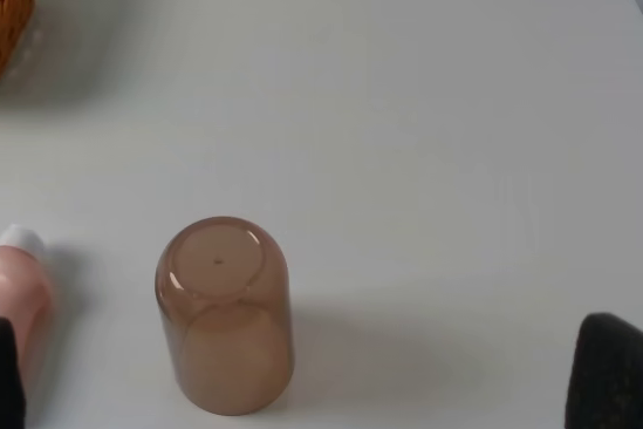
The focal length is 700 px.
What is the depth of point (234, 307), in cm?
30.9
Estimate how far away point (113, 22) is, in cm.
59.9
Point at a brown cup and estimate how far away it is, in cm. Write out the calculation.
Position in the image: (225, 312)
Edges: (162, 321), (289, 311)
Size in the image = √((289 - 162)² + (321 - 311)²) = 127 px
Physical size ≈ 6.0 cm
Depth = focal length · physical size / size in the image = 700 · 6.0 / 127 = 33.1 cm
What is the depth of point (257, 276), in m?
0.313
